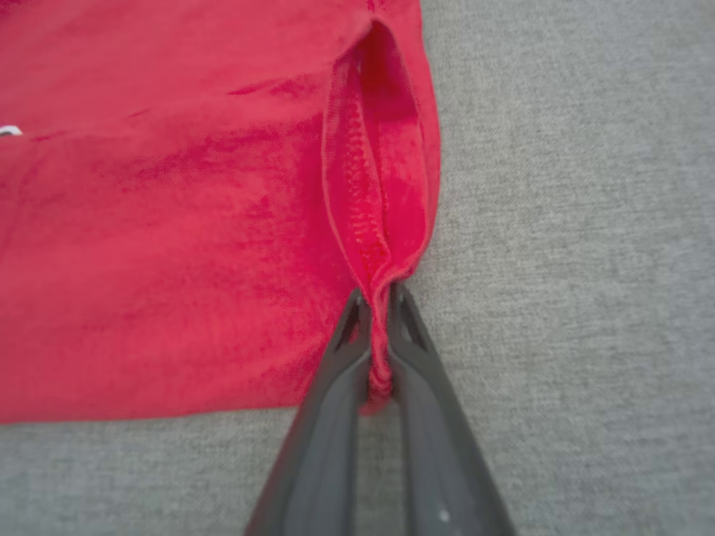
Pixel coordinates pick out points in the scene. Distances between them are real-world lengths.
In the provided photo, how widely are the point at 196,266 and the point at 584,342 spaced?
0.102 metres

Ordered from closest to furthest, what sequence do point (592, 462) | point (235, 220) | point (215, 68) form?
point (592, 462) → point (235, 220) → point (215, 68)

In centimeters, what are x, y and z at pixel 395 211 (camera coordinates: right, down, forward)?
(1.0, -1.5, 10.0)

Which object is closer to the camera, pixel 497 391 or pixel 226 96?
pixel 497 391

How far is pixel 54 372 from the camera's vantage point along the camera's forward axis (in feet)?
0.314

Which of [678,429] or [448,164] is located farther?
[448,164]

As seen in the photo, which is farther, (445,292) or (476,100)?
(476,100)

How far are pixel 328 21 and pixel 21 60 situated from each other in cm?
13.0

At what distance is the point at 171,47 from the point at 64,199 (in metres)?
0.072

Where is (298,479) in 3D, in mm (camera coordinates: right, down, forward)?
(-9, 32, 56)

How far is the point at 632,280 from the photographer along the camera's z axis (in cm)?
9.3

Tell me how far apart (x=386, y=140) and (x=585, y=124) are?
0.063 meters

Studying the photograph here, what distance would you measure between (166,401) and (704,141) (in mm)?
169

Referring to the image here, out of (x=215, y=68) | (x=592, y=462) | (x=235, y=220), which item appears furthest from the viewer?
(x=215, y=68)

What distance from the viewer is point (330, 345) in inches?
3.18

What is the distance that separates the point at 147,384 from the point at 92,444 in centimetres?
2.2

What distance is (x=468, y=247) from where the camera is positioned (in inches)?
3.96

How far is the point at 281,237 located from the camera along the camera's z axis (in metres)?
0.102

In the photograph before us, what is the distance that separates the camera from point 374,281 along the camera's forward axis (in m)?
0.091

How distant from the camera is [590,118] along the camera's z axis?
0.112 meters

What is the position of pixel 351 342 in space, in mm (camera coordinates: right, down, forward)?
(-2, 17, 83)

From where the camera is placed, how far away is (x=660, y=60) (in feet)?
0.391

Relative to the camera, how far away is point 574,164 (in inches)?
4.20
